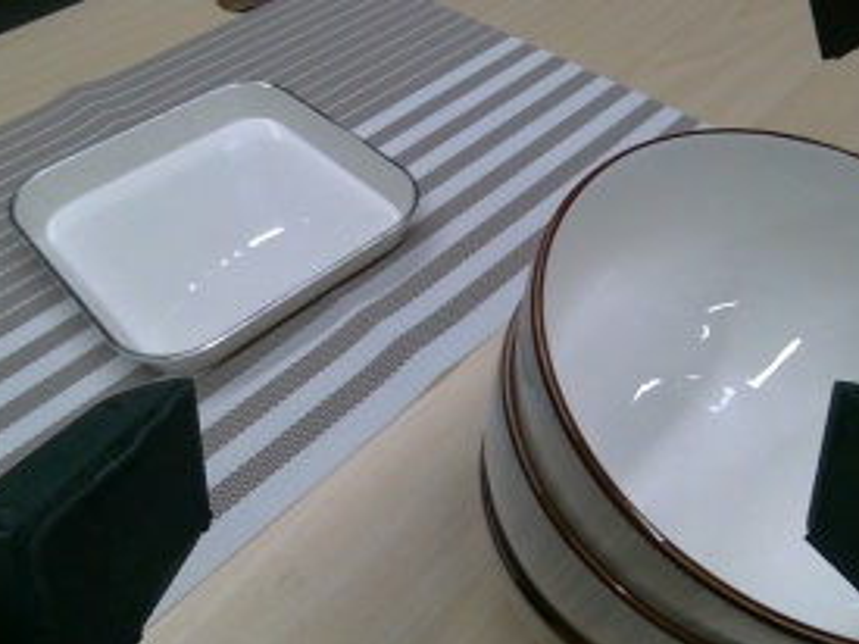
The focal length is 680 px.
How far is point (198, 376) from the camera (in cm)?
27.3
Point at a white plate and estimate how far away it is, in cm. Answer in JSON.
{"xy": [201, 223], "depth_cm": 32.5}
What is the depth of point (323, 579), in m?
0.23
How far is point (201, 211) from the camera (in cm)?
33.0
